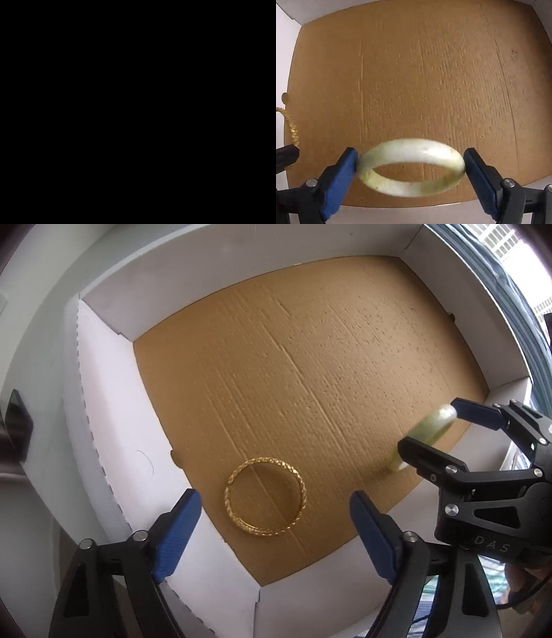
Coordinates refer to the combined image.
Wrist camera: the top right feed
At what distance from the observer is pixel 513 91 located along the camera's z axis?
0.17 m

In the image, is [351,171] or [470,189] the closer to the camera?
[351,171]

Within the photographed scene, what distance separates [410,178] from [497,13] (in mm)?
251

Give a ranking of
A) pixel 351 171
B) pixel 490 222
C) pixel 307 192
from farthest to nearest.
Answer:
pixel 490 222
pixel 351 171
pixel 307 192

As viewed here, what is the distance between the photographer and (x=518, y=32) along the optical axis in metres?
0.18

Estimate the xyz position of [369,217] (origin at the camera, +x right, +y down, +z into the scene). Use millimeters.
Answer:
(-48, 118, 150)

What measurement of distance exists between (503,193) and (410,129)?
0.12 m

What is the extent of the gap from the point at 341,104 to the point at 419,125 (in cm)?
9.2

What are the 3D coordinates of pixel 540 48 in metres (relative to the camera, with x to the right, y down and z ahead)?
(0.189, -0.091, 0.178)

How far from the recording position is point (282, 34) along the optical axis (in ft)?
0.53

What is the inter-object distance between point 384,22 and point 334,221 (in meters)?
0.26

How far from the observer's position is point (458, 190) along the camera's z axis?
0.504 ft

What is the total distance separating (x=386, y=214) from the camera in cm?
15.1

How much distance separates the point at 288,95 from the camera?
184 mm

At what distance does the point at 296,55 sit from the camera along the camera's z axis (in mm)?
196

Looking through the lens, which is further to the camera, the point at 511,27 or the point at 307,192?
the point at 511,27

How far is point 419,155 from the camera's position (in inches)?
3.45
